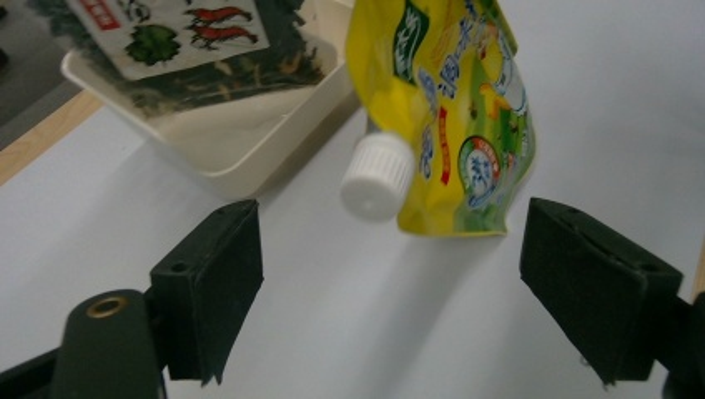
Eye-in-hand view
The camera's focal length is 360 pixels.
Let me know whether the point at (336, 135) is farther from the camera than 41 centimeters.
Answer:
no
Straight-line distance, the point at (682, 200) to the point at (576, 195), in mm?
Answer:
Estimated: 73 millimeters.
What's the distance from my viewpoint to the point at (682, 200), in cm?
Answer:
Depth: 26.1 centimeters.
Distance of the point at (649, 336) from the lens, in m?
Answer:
Estimated at 0.067 meters.
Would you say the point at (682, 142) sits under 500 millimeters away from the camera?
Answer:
yes
